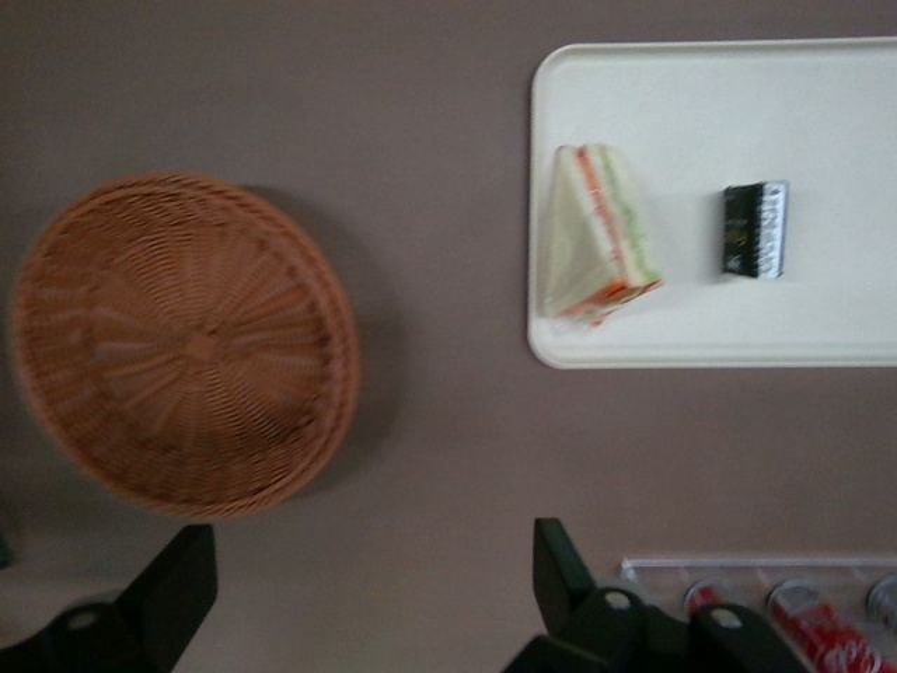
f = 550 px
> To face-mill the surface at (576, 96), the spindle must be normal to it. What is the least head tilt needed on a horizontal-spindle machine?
90°.
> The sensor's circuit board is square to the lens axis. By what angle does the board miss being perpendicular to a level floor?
79°.
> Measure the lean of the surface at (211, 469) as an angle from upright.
45°.
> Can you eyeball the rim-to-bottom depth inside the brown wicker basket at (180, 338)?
0.046 m.
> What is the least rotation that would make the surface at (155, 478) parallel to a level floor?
56°.
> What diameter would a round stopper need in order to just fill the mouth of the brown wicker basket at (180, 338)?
0.275 m.
